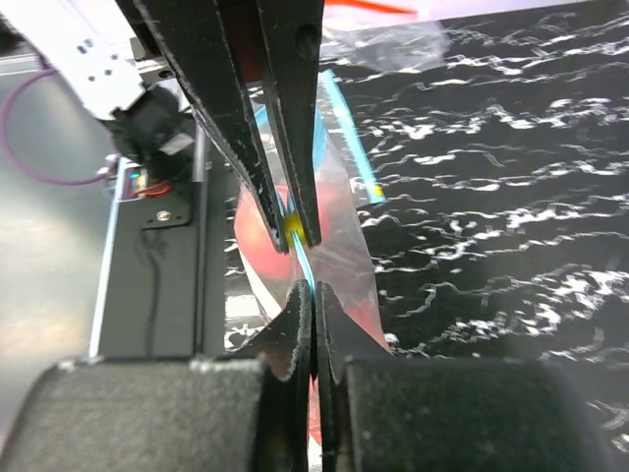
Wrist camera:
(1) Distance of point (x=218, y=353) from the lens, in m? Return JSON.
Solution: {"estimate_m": 0.461}
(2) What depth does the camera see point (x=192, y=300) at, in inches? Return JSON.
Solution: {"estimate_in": 19.2}
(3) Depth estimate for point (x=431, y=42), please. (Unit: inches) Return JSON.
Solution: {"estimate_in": 24.7}
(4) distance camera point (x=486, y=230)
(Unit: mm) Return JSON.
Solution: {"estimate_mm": 497}
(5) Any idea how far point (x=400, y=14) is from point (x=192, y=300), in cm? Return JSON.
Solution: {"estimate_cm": 60.3}
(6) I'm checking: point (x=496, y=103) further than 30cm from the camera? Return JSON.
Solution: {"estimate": true}
